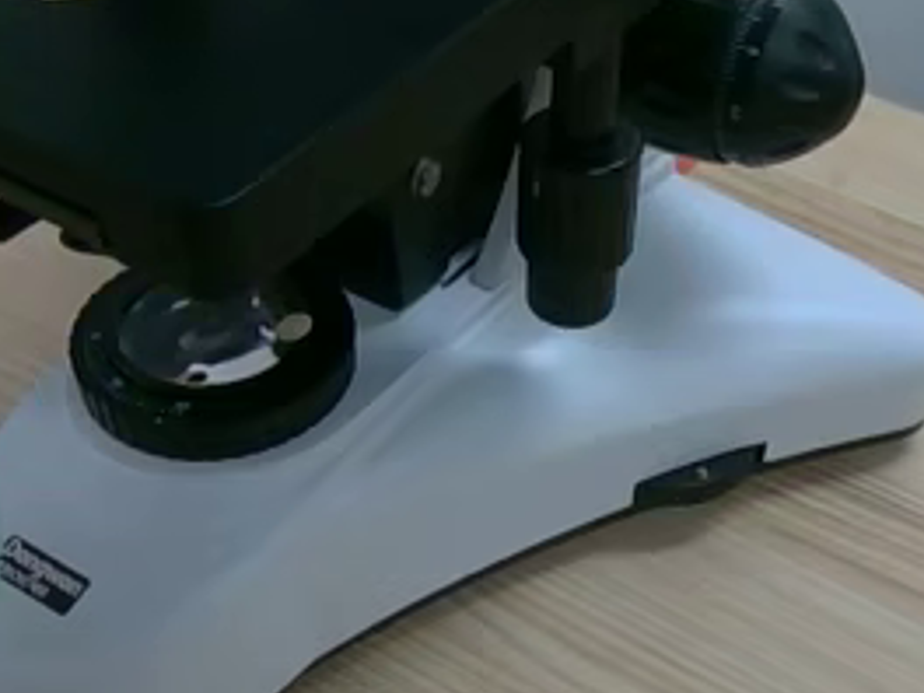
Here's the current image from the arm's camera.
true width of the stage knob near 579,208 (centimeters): 2.5
